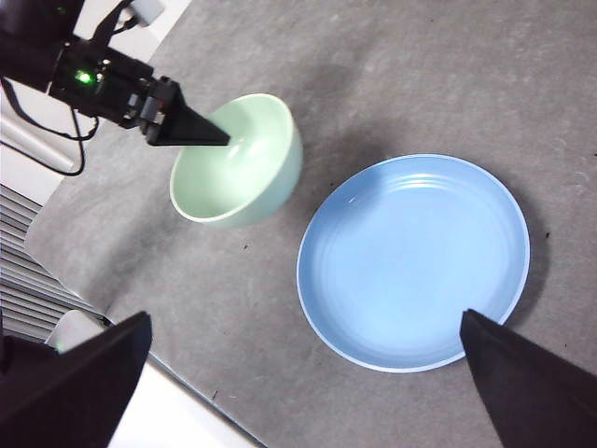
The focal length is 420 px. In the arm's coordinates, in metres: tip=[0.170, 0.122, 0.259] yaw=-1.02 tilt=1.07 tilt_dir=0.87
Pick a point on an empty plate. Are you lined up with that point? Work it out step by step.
Empty plate: at (415, 262)
Going straight down, the gripper lands at: (477, 438)
Offset right in the image ≈ -0.019 m
Offset up in the image ≈ 0.137 m
Image right, in the arm's axes = (cos(yaw), sin(yaw)) = (cos(-1.02), sin(-1.02)) = (0.523, -0.852)
Image up, in the arm's axes = (-sin(yaw), cos(yaw)) = (0.852, 0.523)
Move = offset right × image right + offset up × image up = -0.019 × (0.523, -0.852) + 0.137 × (0.852, 0.523) = (0.107, 0.088) m
Goal = tip + move = (0.170, 0.122) + (0.107, 0.088) = (0.277, 0.210) m
Distance to move = √(0.107² + 0.088²) = 0.139 m
Lined up (within 0.02 m)? 0.139 ≥ 0.02, so no
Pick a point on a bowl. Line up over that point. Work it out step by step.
Bowl: at (238, 163)
Going straight down, the gripper lands at: (477, 438)
Offset right in the image ≈ -0.164 m
Offset up in the image ≈ 0.256 m
Image right, in the arm's axes = (cos(yaw), sin(yaw)) = (cos(-1.02), sin(-1.02)) = (0.523, -0.852)
Image up, in the arm's axes = (-sin(yaw), cos(yaw)) = (0.852, 0.523)
Move = offset right × image right + offset up × image up = -0.164 × (0.523, -0.852) + 0.256 × (0.852, 0.523) = (0.132, 0.274) m
Goal = tip + move = (0.170, 0.122) + (0.132, 0.274) = (0.302, 0.396) m
Distance to move = √(0.132² + 0.274²) = 0.304 m
Lined up before moving (within 0.02 m)? 0.304 ≥ 0.02, so no
